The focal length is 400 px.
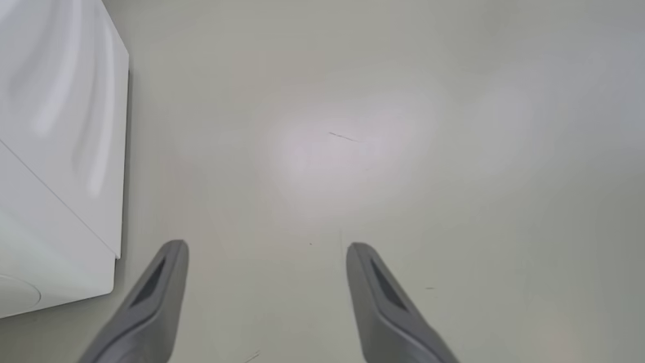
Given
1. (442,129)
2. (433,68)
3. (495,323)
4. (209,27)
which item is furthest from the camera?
(209,27)

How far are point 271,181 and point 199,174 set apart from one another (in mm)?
92

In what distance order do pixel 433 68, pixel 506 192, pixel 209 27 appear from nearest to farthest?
pixel 506 192 → pixel 433 68 → pixel 209 27

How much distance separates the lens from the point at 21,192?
0.264 m

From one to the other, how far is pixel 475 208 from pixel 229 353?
0.274 meters

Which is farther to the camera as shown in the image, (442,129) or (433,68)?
(433,68)

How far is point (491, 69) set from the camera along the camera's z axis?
535 millimetres

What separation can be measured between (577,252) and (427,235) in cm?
12.4

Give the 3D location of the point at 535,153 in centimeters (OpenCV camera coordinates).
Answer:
(21.8, -2.9, 45.4)

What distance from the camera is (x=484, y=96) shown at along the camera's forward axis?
510mm

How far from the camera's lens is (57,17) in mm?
373

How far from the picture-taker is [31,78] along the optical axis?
0.305 meters

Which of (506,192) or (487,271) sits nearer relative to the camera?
(487,271)

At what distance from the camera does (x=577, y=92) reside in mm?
497

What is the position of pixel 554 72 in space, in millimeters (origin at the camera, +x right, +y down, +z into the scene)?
(272, -129, 520)

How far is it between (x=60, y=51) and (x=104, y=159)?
0.120m

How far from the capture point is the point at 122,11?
2.312ft

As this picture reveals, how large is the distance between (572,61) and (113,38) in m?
0.598

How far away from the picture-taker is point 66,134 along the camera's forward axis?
34.6 centimetres

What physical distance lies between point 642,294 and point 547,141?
169mm

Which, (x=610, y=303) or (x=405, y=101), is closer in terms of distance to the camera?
(x=610, y=303)

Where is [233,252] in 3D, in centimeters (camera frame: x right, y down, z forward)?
(-9.2, 7.4, 41.1)

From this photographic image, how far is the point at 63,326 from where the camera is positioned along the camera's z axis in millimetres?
375
